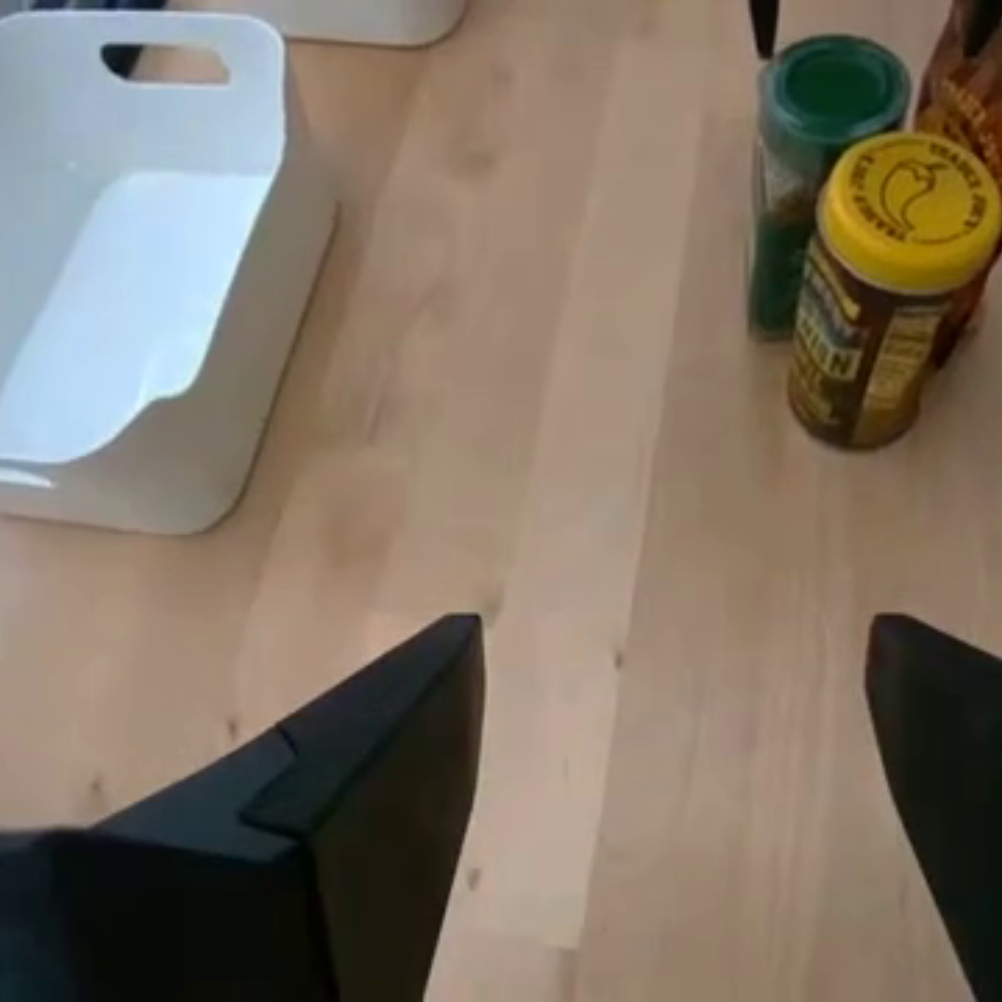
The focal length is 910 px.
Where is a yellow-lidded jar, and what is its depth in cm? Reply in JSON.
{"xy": [908, 226], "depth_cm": 24.3}
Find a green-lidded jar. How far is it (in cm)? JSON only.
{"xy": [836, 84], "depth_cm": 27.0}
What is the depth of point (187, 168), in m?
0.420
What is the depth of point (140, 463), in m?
0.297
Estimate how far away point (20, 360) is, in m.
0.389
